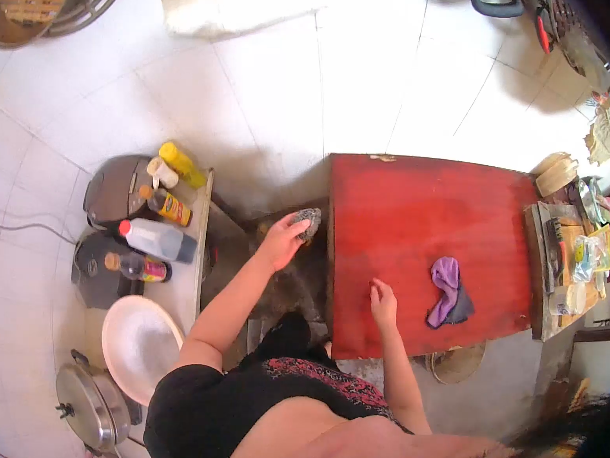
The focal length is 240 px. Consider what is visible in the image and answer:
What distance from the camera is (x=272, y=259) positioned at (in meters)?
0.42

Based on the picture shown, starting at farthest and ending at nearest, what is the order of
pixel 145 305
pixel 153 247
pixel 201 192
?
pixel 201 192, pixel 145 305, pixel 153 247

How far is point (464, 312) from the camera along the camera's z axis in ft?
1.82

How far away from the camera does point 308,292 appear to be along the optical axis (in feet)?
4.50

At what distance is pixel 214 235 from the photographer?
106.0cm

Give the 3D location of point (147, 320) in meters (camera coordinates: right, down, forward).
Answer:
(-0.489, 0.292, 0.605)

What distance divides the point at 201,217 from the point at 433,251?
0.74 meters

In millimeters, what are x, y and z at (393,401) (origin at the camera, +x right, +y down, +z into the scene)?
(184, 332, 360)

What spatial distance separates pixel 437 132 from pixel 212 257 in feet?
3.54

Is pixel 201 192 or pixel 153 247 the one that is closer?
pixel 153 247

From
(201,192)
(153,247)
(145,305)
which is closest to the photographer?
(153,247)

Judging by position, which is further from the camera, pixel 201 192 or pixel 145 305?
pixel 201 192

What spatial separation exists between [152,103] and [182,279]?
1.821ft

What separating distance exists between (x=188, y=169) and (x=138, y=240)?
280mm

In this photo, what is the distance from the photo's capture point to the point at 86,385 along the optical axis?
36.1cm

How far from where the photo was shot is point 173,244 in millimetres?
596

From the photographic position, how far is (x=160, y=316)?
0.62 meters

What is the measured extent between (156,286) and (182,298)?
0.361 feet

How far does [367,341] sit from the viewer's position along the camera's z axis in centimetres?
64.4

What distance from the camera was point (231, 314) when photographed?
383mm

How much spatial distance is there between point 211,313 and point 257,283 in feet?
0.32

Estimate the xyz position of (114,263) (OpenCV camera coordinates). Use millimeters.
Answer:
(-455, 84, 445)
